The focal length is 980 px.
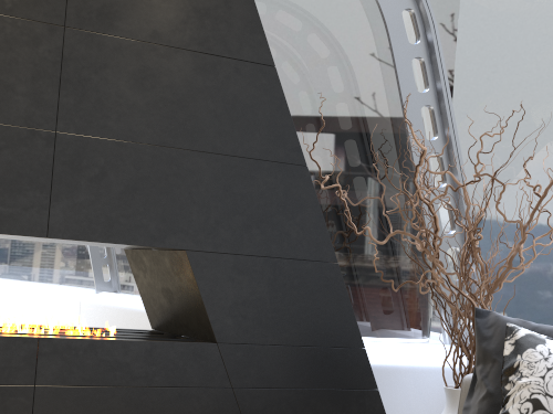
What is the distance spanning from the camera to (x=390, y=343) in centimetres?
585

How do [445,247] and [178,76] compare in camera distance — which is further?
[445,247]

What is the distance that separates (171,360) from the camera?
4201mm

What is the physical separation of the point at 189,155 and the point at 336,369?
1.24 metres

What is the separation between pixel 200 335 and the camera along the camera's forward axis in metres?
4.44

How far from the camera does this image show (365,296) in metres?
5.84

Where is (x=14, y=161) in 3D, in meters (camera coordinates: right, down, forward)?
(-1.04, -0.18, 3.89)

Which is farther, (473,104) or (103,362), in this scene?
(473,104)

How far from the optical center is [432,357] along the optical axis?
5790mm

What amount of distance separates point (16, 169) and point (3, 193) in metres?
0.11

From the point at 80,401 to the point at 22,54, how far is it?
4.69 feet

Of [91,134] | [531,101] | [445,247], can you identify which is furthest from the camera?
[445,247]

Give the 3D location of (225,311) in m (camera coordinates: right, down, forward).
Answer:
(-0.23, 0.47, 4.34)

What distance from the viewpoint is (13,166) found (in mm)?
3885

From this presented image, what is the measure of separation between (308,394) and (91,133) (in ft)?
5.15

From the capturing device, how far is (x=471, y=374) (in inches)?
180

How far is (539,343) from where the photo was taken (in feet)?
12.8

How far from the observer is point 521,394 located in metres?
3.77

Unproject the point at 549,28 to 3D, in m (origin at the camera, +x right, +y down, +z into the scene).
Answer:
(1.53, -1.01, 5.59)

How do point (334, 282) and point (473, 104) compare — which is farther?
point (473, 104)

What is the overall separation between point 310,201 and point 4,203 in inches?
56.0

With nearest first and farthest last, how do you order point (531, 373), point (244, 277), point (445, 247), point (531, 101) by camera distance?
1. point (531, 373)
2. point (244, 277)
3. point (531, 101)
4. point (445, 247)

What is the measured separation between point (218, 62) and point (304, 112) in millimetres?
1376
